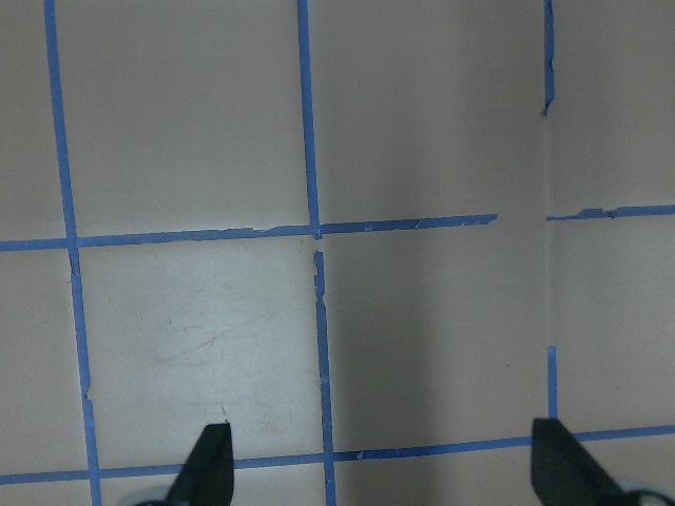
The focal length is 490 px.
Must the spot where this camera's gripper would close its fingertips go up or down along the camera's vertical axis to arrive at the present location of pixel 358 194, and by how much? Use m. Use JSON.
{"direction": "up", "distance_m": 0.118}

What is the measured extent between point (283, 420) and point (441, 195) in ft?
0.927

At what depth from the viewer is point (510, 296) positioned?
50.9cm

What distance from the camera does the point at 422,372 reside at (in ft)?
1.674

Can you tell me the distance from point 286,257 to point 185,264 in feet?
0.330

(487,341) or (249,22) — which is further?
(487,341)

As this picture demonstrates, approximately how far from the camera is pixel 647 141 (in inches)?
19.82

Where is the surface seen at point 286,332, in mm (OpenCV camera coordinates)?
(-55, 79, 499)

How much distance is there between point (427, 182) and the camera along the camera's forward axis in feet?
1.623

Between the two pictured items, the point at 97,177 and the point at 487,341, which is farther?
the point at 487,341

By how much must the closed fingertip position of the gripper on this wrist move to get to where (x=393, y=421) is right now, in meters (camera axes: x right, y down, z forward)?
(0.044, 0.117, 0.353)

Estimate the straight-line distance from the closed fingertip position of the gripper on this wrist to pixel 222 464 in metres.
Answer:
0.052

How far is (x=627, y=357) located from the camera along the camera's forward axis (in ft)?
1.711

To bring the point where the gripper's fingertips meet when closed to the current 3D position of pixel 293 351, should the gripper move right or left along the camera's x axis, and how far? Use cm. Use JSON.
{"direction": "left", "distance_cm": 6.0}

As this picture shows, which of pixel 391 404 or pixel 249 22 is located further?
pixel 391 404

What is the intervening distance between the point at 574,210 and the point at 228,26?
0.392 m

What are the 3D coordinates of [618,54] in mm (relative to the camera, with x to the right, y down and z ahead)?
(282, -204, 494)

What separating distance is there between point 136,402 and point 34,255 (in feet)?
0.580

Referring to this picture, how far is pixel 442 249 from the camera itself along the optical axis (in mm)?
501

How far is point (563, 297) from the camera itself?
51.2 cm

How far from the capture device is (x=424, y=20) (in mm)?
481

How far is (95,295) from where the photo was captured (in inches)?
19.12

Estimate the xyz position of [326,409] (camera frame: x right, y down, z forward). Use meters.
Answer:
(-0.015, 0.161, 0.508)

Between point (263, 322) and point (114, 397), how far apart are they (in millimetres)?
169

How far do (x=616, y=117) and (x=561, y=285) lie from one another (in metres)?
0.180
